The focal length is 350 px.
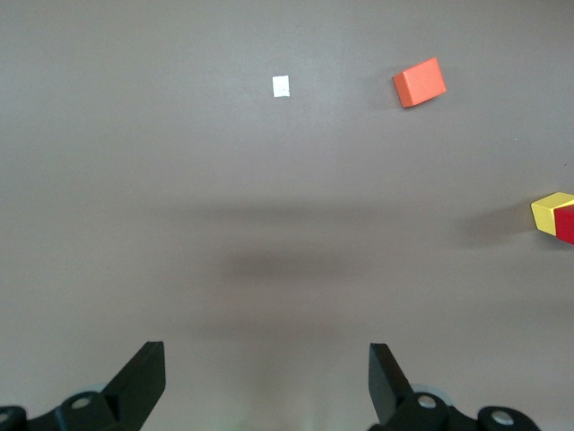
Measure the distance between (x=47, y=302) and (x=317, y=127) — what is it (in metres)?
0.557

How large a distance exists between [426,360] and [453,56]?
0.518m

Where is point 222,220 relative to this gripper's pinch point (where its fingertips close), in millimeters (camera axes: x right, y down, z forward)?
(-100, -61, 409)

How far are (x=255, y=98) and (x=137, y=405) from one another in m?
0.475

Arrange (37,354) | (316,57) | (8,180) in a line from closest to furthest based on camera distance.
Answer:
(316,57)
(8,180)
(37,354)

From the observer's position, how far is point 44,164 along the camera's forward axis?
1.810ft

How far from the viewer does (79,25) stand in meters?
0.503

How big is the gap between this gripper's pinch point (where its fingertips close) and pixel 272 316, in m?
0.466

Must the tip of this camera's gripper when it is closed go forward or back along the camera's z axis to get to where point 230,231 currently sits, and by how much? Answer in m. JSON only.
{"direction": "forward", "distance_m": 0.414}

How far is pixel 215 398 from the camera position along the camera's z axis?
25.96 inches

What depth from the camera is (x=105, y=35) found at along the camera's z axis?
0.506m

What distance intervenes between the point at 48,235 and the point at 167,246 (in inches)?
7.88

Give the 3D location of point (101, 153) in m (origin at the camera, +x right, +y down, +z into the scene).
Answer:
(-0.298, -0.105, 0.547)

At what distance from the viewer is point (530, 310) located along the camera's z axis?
0.613 metres

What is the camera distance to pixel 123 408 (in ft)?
0.376

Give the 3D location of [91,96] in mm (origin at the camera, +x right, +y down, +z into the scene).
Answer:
(-304, -188, 527)

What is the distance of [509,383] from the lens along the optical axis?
2.132 ft

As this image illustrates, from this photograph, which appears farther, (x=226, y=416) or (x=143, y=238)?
(x=226, y=416)

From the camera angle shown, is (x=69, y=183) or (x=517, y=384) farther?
(x=517, y=384)

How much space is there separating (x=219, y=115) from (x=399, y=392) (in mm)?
494

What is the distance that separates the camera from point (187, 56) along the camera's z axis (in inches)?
20.19

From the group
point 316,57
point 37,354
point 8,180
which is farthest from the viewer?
point 37,354

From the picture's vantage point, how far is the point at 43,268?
59.4 centimetres

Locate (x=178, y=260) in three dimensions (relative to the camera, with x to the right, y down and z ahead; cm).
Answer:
(-19.0, 7.0, 59.1)

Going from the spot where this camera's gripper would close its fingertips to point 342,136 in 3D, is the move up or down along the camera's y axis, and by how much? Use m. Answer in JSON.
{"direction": "up", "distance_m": 0.192}

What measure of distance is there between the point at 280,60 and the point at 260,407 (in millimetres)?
617

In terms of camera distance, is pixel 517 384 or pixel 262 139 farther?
pixel 517 384
